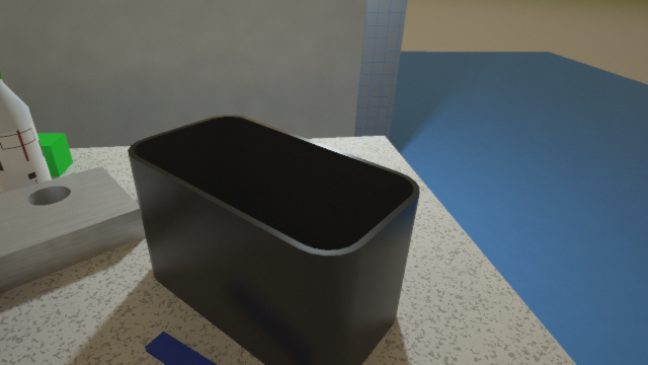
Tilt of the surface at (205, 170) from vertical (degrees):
0
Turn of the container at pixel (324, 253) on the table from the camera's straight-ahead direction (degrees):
54
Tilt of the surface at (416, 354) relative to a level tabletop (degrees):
0
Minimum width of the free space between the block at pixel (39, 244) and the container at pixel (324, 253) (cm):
5.0
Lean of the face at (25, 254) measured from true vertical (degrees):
1
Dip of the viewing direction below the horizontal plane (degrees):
30
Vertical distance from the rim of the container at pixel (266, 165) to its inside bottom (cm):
14.9
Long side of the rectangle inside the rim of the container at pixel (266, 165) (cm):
25.8
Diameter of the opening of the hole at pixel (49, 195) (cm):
4.8
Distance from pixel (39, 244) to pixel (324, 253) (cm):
35.0
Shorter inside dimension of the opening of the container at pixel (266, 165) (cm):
13.7
